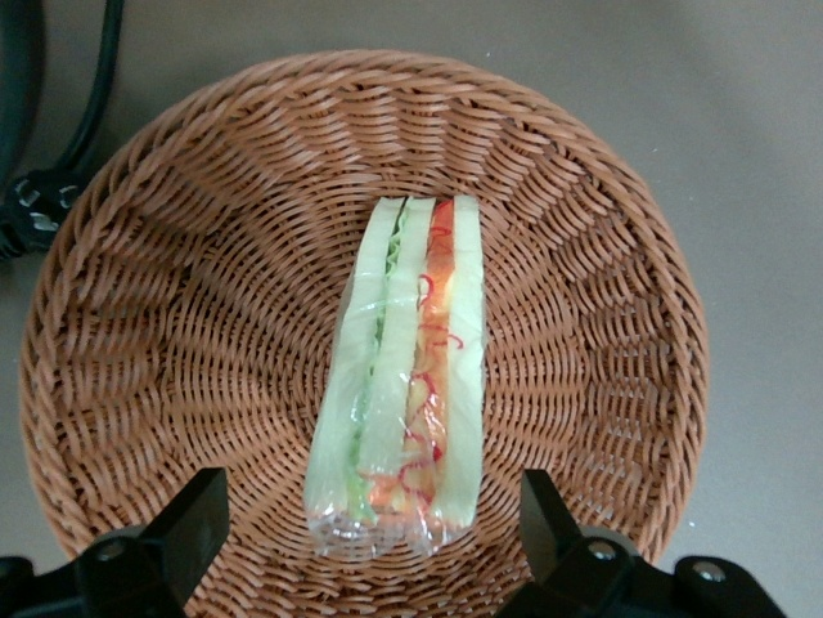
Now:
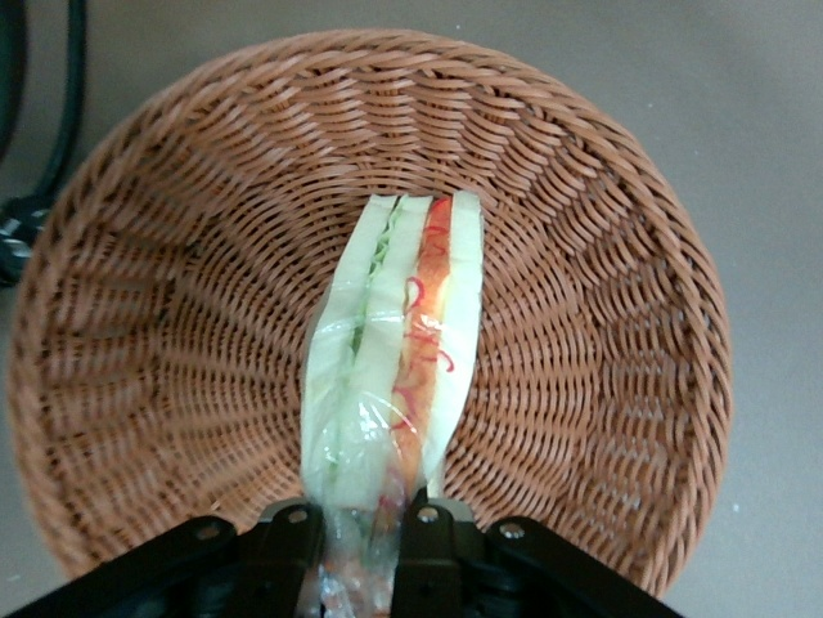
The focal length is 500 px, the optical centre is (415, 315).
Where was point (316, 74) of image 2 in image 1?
[359, 88]
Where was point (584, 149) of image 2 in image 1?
[598, 189]
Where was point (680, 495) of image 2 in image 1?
[651, 510]
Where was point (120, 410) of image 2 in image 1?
[126, 389]
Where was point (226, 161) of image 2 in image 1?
[258, 159]
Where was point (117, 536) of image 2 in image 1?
[115, 512]
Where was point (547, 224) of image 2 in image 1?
[552, 250]
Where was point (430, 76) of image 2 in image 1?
[465, 104]
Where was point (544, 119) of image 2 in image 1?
[566, 157]
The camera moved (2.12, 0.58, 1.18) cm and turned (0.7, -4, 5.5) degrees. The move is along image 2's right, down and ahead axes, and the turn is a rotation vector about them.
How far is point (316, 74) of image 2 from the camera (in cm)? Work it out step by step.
Same point in image 1: (359, 88)
Lens distortion: small
Corrected for the turn = (359, 88) rotated by (-0.7, 4, -5.5) degrees = (373, 101)
Shift in x = 373 − 316 = 57 px
Pixels from centre = 373 − 415 = -42 px
Depth = (focal length × move right − pixels from centre × move ahead) / shift = (500 × 2.12 − (-42) × 1.18) / 57 = (1060 − (-49.56)) / 57 = 1109.56 / 57 = 19.5 cm
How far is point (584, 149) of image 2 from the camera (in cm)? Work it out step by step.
Same point in image 1: (598, 189)
Lens distortion: small
Corrected for the turn = (598, 189) rotated by (-0.7, 4, -5.5) degrees = (625, 173)
Shift in x = 625 − 584 = 41 px
Pixels from centre = 625 − 415 = 210 px
Depth = (focal length × move right − pixels from centre × move ahead) / shift = (500 × 2.12 − 210 × 1.18) / 41 = (1060 − 247.8) / 41 = 812.2 / 41 = 19.8 cm
